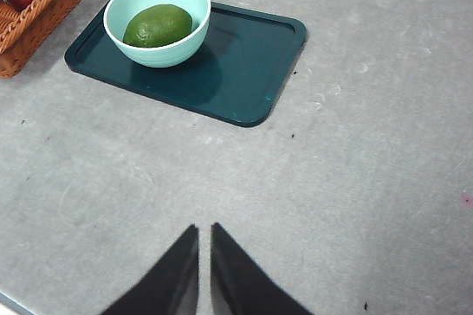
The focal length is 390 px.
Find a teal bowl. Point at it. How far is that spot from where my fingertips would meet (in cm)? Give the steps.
Where the fingertips would meet: pixel (205, 237), depth: about 12.3 cm
Teal bowl: pixel (170, 46), depth: about 40.1 cm
Forward = object depth - fingertip depth = 40.1 - 12.3 = 27.8 cm
Right of the fingertips: about -3.4 cm
Down from the fingertips: about -13.0 cm
Distance = sqrt(forward^2 + right^2 + down^2) = sqrt(27.8^2 + (-3.4)^2 + (-13.0)^2) = 30.9 cm
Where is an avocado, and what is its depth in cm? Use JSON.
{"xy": [158, 26], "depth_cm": 42.7}
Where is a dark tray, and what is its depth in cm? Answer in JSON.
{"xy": [252, 66], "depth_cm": 44.8}
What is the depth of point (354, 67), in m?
0.433
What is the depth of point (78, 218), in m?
0.375
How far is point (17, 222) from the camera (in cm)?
38.0
